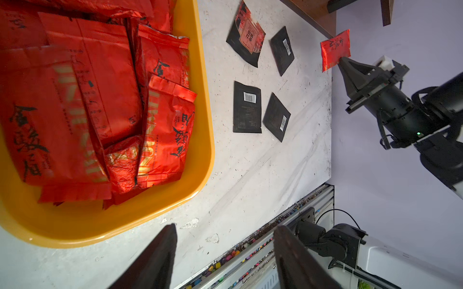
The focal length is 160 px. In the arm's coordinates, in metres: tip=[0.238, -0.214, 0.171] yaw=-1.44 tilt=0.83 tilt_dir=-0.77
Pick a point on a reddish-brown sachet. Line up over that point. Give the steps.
Reddish-brown sachet: at (42, 108)
Where the gripper would land: (162, 192)
Gap right in the picture ≈ -0.086 m
Gap up in the picture ≈ 0.074 m
Picture right, in the arm's axes = (cos(yaw), sin(yaw)) = (cos(-1.44), sin(-1.44)) = (0.130, -0.991)
Picture up, in the arm's axes = (-sin(yaw), cos(yaw)) = (0.991, 0.130)
Move = gap right * picture right + gap up * picture up = -0.086 * (0.130, -0.991) + 0.074 * (0.991, 0.130) = (0.062, 0.095) m
New position = tip + move = (0.238, -0.214) + (0.062, 0.095) = (0.300, -0.119) m
Length of the move = sqrt(0.062^2 + 0.095^2) = 0.113 m
Lined up before the move (within 0.02 m)? 0.113 >= 0.02, so no
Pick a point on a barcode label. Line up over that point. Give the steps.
Barcode label: at (285, 42)
Where the gripper would land: (162, 192)
Gap right in the picture ≈ 0.308 m
Gap up in the picture ≈ 0.283 m
Picture right, in the arm's axes = (cos(yaw), sin(yaw)) = (cos(-1.44), sin(-1.44)) = (0.130, -0.991)
Picture up, in the arm's axes = (-sin(yaw), cos(yaw)) = (0.991, 0.130)
Move = gap right * picture right + gap up * picture up = 0.308 * (0.130, -0.991) + 0.283 * (0.991, 0.130) = (0.320, -0.268) m
New position = tip + move = (0.238, -0.214) + (0.320, -0.268) = (0.558, -0.482) m
Length of the move = sqrt(0.320^2 + (-0.268)^2) = 0.417 m
Lined up before the move (within 0.02 m)? 0.417 >= 0.02, so no
